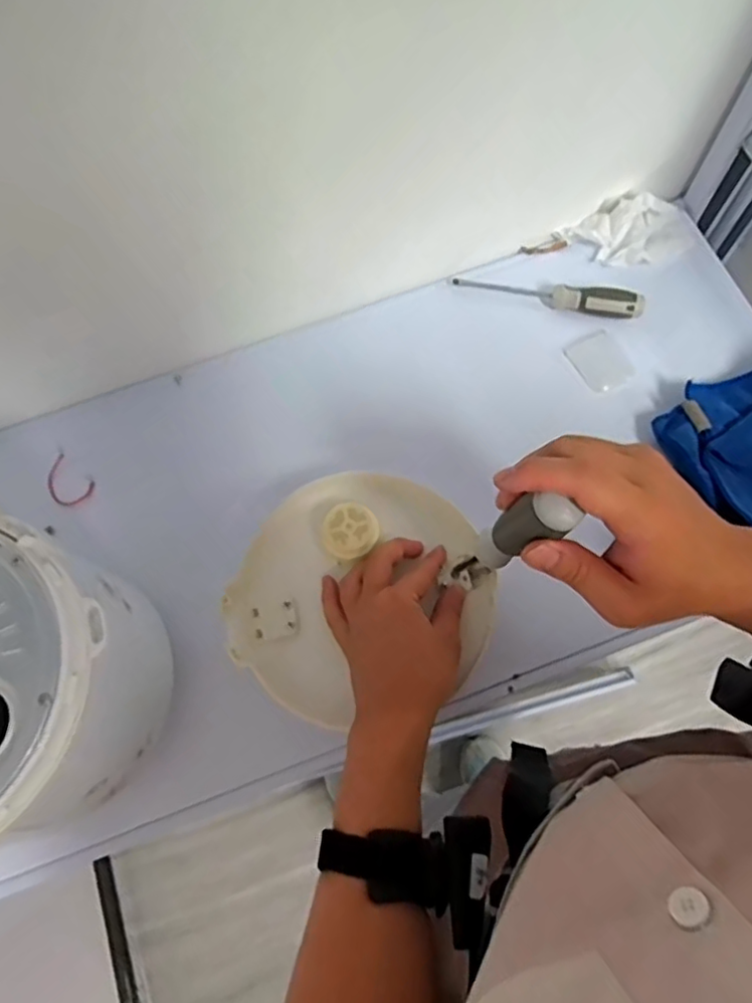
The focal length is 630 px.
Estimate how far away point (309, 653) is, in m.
0.48
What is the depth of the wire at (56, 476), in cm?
59.6
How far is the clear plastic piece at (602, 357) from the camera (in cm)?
62.3
